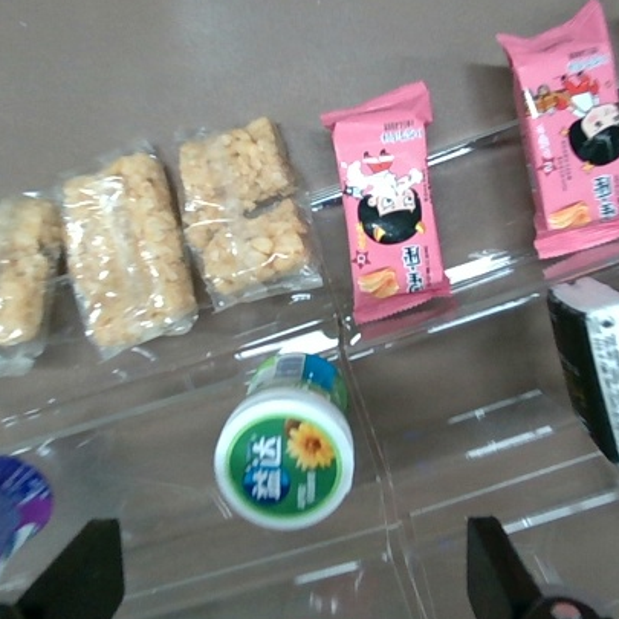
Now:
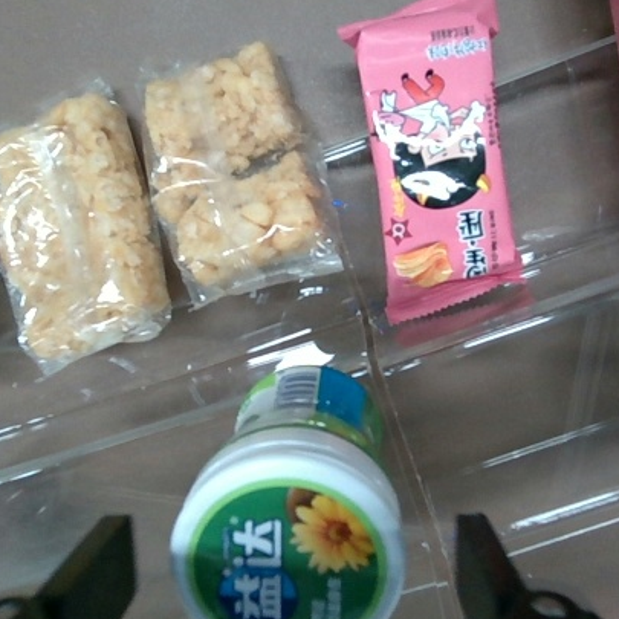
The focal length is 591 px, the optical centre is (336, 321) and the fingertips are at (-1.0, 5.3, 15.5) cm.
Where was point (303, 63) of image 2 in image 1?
[296, 129]
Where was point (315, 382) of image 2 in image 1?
[302, 362]
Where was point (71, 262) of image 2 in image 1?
[125, 276]
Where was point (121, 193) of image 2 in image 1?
[163, 227]
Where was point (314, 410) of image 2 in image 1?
[301, 378]
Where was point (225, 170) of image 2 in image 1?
[238, 211]
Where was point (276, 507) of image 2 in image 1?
[278, 429]
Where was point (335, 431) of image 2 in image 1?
[315, 390]
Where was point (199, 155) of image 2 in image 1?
[220, 200]
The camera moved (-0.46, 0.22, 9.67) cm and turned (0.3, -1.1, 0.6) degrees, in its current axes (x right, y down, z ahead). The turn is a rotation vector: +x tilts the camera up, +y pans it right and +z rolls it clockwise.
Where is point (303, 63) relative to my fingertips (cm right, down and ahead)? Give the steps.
Same point in image 1: (296, 129)
Lens distortion: small
With the camera's turn undone = (296, 129) rotated by (-0.3, 1.1, -0.6) degrees = (305, 133)
Shift in y = 133 - 63 = 70 px
Pixels from centre = 133 - 321 = -188 px
Depth = (focal length × move down - pixels from centre × move ahead) / shift = (591 × 0.22 - (-188) × 9.67) / 70 = (130.02 - (-1817.96)) / 70 = 1947.98 / 70 = 27.8 cm
Right of the camera = (x - centre x) × depth / focal length = (303 - 336) × 27.8 / 591 = -1.6 cm
Down from the camera = (y - centre y) × depth / focal length = (63 - 321) × 27.8 / 591 = -12.1 cm
From the fingertips = (right, down, depth) - fingertips = (-1.6, -12.1, 27.8) - (-1.0, 5.3, 15.5) = (-0.6, -17.4, 12.3) cm
Would the fingertips close on that exact spot? no
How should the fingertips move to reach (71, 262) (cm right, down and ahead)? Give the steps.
Same point in image 1: (125, 276)
Lens distortion: small
With the camera's turn undone = (125, 276) rotated by (-0.3, 1.1, -0.6) degrees = (137, 282)
Shift in x = 137 - 71 = 66 px
Pixels from centre = 137 - 336 = -199 px
Depth = (focal length × move right - pixels from centre × move ahead) / shift = (591 × (-0.46) - (-199) × 9.67) / 66 = (-271.86 - (-1924.33)) / 66 = 1652.47 / 66 = 25.0 cm
Right of the camera = (x - centre x) × depth / focal length = (71 - 336) × 25.0 / 591 = -11.2 cm
Down from the camera = (y - centre y) × depth / focal length = (262 - 321) × 25.0 / 591 = -2.5 cm
From the fingertips = (right, down, depth) - fingertips = (-11.2, -2.5, 25.0) - (-1.0, 5.3, 15.5) = (-10.2, -7.8, 9.5) cm
Would the fingertips close on that exact spot? no
